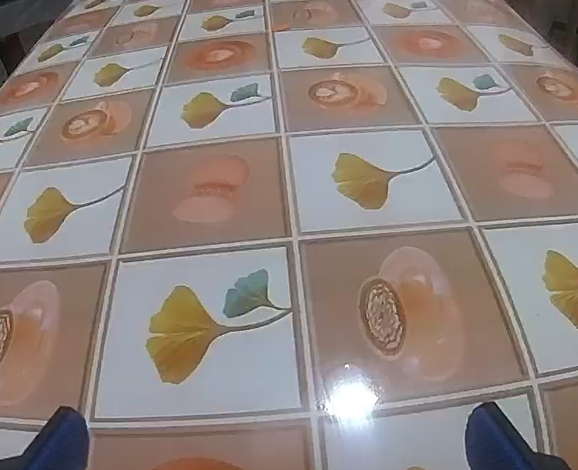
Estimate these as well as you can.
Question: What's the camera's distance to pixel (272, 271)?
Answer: 235 mm

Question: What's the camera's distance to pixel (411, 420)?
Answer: 177 mm

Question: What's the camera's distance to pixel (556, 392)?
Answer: 178 mm

